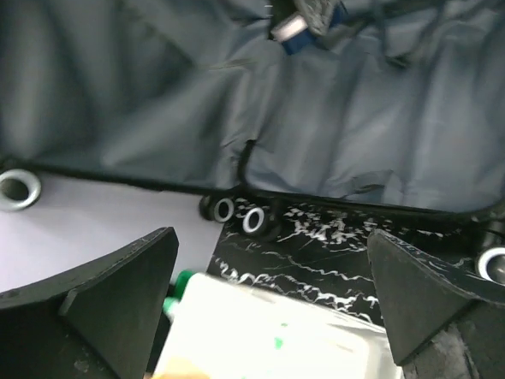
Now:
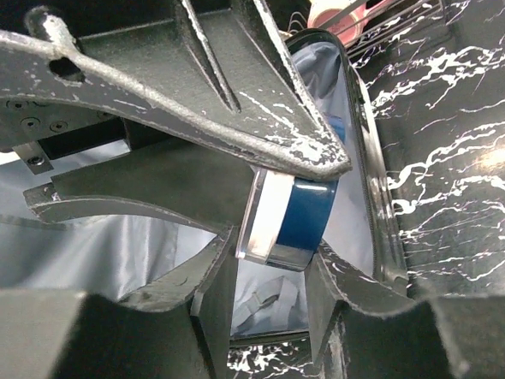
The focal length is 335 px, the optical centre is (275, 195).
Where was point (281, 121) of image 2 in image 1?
out of view
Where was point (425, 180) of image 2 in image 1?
out of view
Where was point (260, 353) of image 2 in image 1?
[340, 230]
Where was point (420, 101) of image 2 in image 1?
out of view
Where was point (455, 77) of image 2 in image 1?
out of view
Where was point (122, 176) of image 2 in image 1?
out of view
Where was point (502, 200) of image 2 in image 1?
out of view
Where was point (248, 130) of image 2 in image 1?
out of view
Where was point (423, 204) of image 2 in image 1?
out of view
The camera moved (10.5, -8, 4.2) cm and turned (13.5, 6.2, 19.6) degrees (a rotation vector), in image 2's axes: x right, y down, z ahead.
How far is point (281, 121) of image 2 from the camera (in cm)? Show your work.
Match in image 1: out of view, so can't triangulate
Depth ≈ 10.1 cm
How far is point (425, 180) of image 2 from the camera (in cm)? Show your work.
Match in image 1: out of view, so can't triangulate
Depth ≈ 42.0 cm
